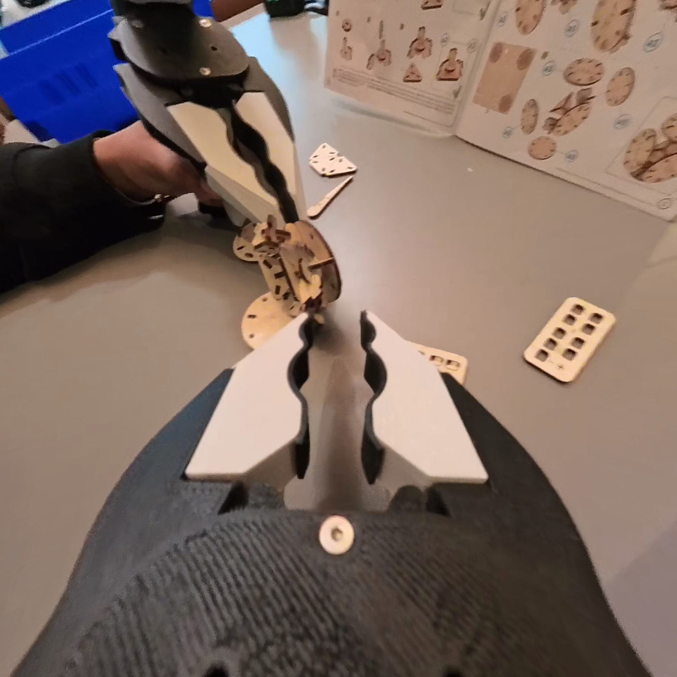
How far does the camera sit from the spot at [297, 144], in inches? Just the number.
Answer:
12.4
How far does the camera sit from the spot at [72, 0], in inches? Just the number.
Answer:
16.8
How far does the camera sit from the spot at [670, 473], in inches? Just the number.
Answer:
5.0
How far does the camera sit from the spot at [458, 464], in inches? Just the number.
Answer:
2.6
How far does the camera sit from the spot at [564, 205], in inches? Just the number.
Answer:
8.2
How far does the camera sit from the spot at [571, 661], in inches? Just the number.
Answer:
1.5
